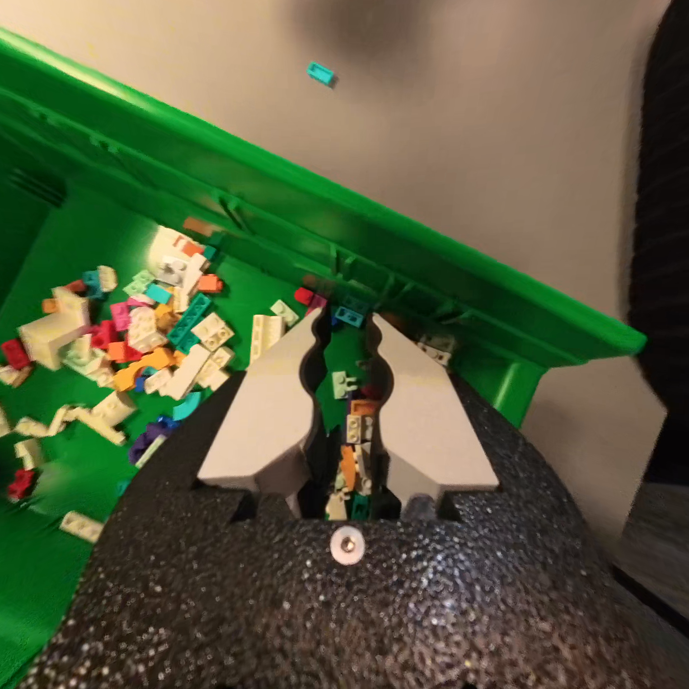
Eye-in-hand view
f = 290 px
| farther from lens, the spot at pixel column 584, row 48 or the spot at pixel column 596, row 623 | the spot at pixel column 584, row 48 |
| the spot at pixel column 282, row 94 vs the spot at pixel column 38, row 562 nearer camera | the spot at pixel column 38, row 562 |
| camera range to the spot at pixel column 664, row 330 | 16.9 centimeters |
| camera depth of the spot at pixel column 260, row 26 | 18.1 centimeters |
